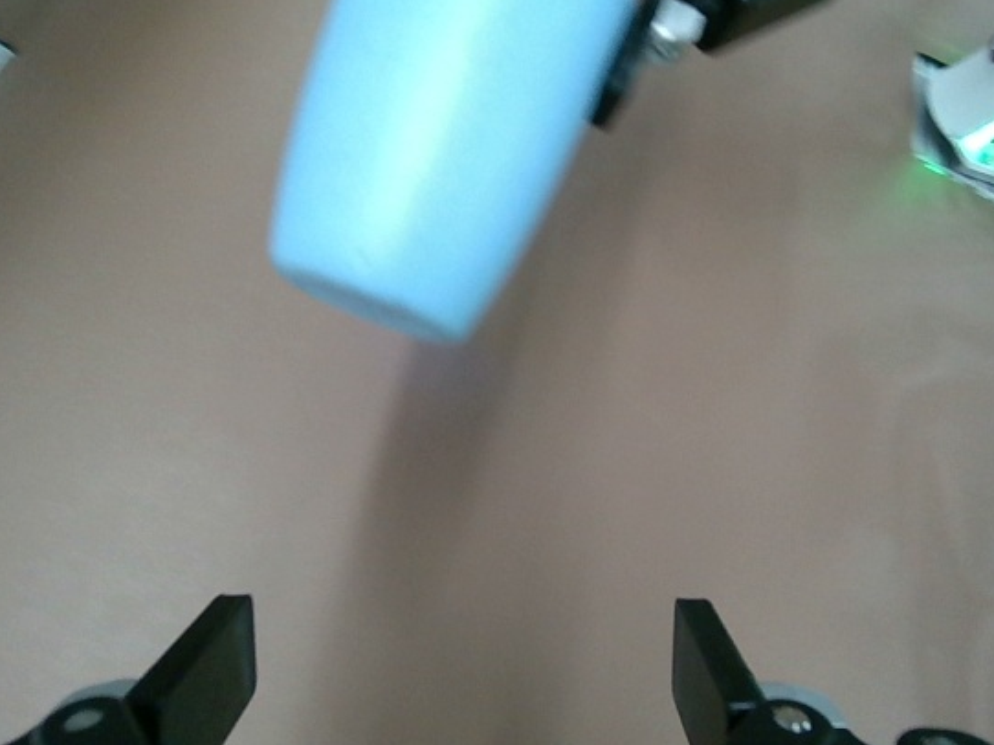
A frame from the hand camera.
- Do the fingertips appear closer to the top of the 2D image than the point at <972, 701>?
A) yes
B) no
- A
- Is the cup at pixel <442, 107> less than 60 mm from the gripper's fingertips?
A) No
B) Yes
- A
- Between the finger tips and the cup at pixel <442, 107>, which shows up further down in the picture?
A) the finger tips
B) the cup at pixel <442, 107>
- A
